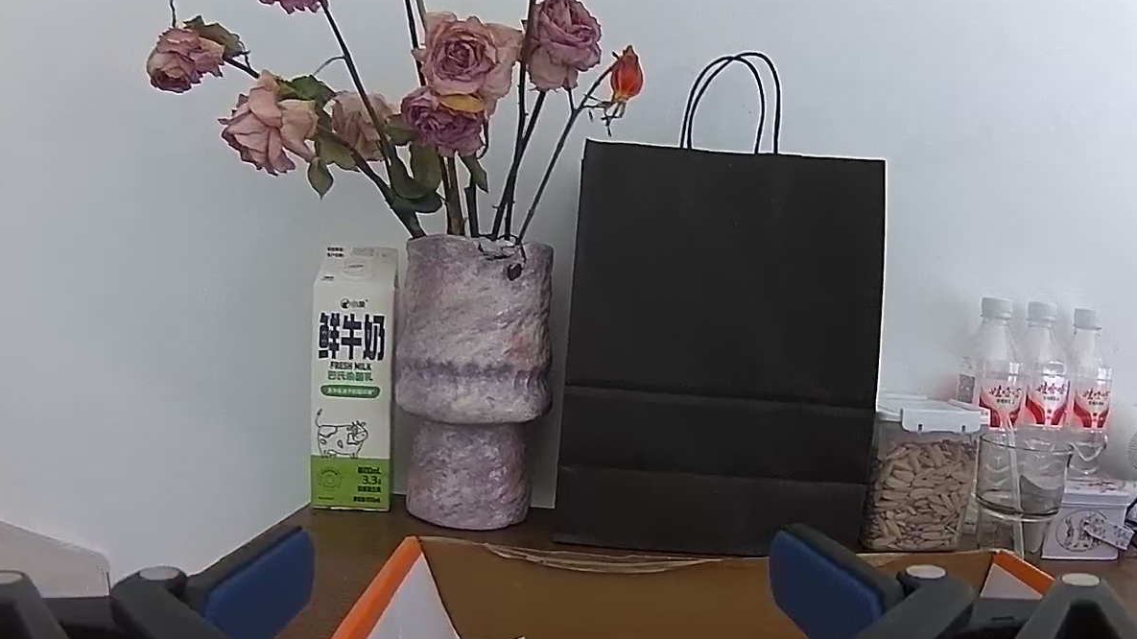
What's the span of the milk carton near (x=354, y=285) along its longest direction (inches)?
It comes to about 9.2 inches.
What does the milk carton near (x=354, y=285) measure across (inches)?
It measures about 2.8 inches.
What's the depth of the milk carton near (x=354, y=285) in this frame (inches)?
I'd say 23.9 inches.
